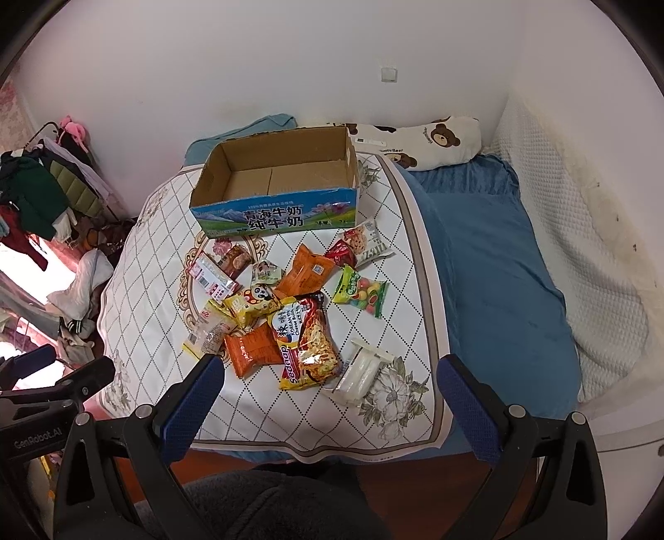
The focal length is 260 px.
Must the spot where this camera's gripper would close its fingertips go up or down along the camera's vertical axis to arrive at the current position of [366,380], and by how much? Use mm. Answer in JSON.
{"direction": "down", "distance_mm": 126}

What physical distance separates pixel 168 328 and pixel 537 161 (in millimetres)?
1578

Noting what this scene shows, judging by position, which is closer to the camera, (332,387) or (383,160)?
(332,387)

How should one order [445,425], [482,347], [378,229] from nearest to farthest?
1. [445,425]
2. [378,229]
3. [482,347]

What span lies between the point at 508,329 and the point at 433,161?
0.821 metres

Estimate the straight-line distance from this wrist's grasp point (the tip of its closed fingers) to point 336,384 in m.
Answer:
0.318

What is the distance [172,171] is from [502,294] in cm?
169.7

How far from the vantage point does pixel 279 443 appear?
37.2 centimetres

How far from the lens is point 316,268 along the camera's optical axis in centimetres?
48.9

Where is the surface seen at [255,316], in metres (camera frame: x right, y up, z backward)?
(-0.146, -0.066, -0.473)

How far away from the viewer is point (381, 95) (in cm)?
84.6

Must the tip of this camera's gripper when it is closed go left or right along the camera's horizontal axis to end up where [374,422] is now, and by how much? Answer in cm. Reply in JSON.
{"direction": "right", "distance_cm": 7.1}

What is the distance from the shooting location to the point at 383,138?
101.7 centimetres

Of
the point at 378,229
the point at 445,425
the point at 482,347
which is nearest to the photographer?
the point at 445,425

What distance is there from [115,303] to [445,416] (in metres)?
0.826

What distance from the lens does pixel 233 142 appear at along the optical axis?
0.574 metres

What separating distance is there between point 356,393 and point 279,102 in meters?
1.089

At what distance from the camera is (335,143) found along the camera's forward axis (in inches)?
23.75

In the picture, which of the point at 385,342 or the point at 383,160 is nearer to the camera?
the point at 385,342

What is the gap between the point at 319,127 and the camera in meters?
0.563

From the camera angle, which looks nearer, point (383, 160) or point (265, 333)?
point (265, 333)

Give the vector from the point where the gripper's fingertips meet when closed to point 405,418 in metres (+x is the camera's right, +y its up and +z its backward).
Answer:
(0.123, -0.194, -0.250)

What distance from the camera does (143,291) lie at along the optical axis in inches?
20.66

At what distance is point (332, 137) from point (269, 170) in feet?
0.643

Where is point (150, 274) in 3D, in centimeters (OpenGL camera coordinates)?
(-46.6, 1.8, -54.2)

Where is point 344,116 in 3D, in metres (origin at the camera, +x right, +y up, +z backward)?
(0.053, 0.707, -0.940)

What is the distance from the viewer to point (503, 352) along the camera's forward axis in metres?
0.721
